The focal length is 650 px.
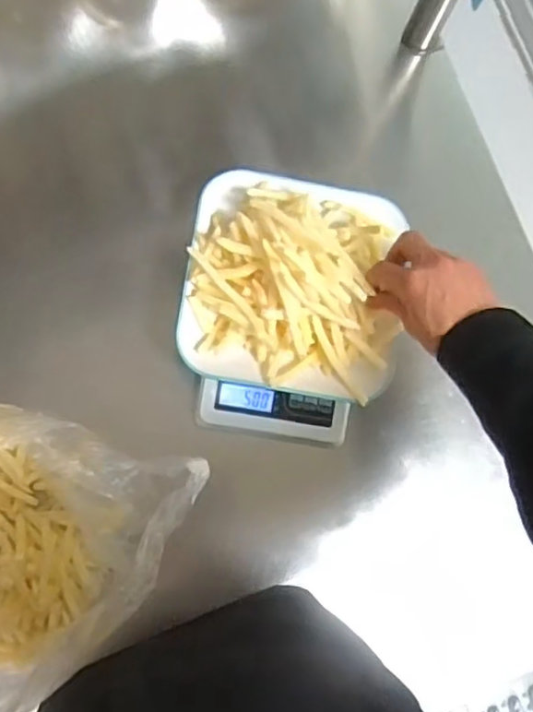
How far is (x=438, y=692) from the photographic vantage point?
4.512ft

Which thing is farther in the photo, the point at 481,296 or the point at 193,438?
the point at 193,438

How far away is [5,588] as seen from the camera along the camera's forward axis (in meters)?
0.55

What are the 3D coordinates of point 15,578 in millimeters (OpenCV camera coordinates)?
(-221, 196, 547)

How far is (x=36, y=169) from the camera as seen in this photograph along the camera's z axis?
26.20 inches

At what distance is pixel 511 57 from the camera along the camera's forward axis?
1.57m

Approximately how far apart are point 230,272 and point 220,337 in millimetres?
60

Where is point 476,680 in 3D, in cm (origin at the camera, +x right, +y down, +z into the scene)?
(45.6, 70.4, 134.8)

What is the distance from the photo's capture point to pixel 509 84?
160.3 cm

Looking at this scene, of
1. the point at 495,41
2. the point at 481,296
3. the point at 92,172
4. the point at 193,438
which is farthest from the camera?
the point at 495,41

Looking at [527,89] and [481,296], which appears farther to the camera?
[527,89]

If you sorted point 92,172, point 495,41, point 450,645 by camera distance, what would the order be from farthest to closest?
point 495,41 → point 450,645 → point 92,172

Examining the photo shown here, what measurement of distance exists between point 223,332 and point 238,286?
0.05 m

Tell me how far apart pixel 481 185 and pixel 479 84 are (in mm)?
1028

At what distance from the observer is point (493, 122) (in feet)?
5.47

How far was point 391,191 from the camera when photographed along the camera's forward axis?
904 millimetres

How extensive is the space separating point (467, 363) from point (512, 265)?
11.12 inches

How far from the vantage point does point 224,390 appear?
637 mm

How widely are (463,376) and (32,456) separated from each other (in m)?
0.38

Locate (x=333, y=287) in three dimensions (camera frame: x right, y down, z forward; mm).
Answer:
(58, -58, 575)

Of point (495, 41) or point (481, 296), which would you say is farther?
point (495, 41)

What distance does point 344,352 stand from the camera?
0.61m

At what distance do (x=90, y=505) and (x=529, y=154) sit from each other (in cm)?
147.9
